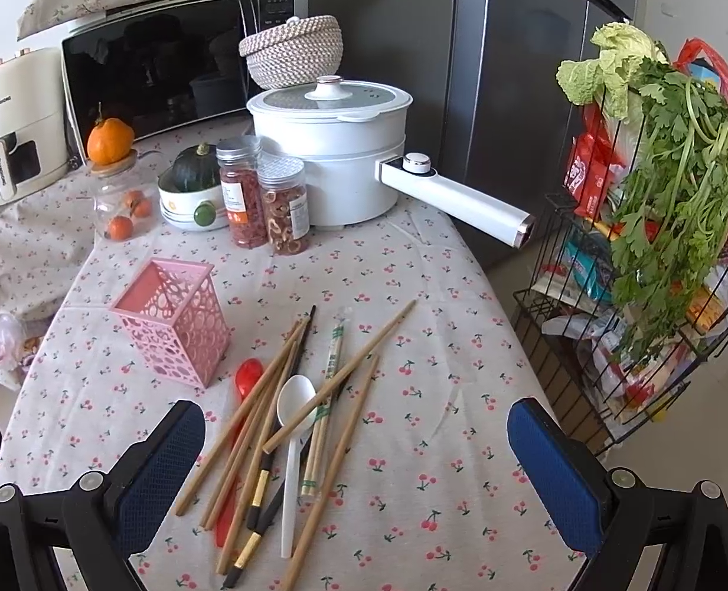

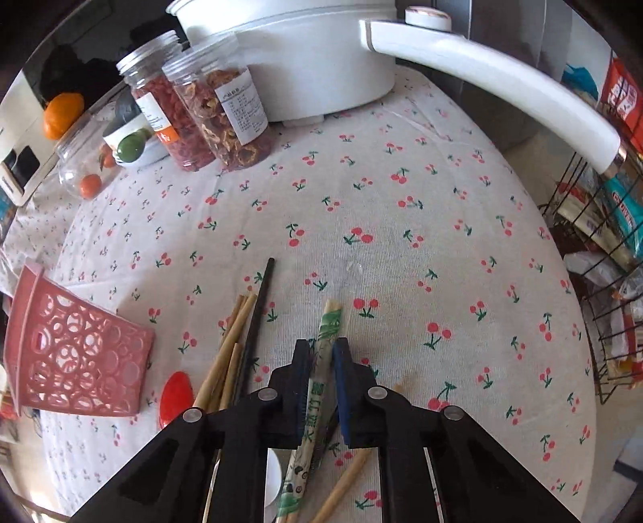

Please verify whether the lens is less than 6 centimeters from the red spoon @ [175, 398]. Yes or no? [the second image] no
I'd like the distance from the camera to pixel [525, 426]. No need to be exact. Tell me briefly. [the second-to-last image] I'd say 9 centimeters.
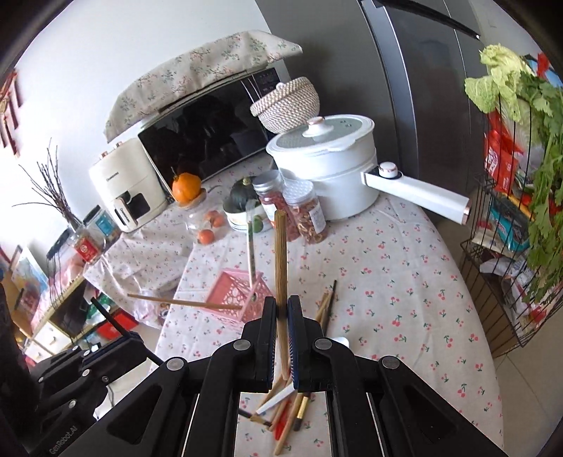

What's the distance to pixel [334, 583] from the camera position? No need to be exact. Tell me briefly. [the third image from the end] Pixel [334, 583] sits about 20 centimeters away.
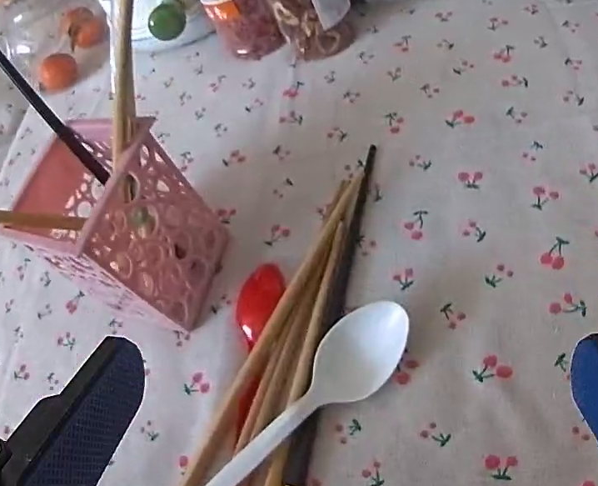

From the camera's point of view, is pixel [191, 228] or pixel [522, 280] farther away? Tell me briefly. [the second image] Pixel [191, 228] is more distant.
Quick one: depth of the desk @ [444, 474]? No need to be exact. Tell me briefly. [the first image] Around 27 centimeters.
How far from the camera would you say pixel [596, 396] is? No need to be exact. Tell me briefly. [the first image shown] 42 centimeters.
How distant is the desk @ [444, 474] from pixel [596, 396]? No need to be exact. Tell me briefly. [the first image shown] ~30 centimeters
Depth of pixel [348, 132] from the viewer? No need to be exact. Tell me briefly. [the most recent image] It's about 32 centimeters away.
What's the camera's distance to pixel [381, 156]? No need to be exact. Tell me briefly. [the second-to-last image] It's about 59 centimeters away.
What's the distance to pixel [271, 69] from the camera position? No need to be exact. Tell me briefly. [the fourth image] The depth is 38 centimeters.
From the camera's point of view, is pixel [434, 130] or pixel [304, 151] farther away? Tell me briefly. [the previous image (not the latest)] The more distant is pixel [434, 130].
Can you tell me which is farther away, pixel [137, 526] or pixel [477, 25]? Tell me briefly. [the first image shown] That's pixel [477, 25].
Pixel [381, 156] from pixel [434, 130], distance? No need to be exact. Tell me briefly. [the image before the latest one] I'd say 20 centimeters.
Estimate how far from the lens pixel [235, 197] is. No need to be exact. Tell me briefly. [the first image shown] I'd estimate 43 centimeters.
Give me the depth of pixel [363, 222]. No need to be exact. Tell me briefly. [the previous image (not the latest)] That's 43 centimeters.
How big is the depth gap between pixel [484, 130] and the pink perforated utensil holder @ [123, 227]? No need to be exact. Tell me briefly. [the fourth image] 5 centimeters behind.
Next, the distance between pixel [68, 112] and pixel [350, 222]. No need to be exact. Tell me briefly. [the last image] Roughly 33 centimeters in a straight line.
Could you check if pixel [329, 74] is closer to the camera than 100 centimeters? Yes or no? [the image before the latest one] yes
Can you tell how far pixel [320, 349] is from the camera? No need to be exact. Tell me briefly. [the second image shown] Somewhere near 12 centimeters.
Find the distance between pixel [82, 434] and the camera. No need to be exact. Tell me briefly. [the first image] Pixel [82, 434] sits about 26 centimeters away.
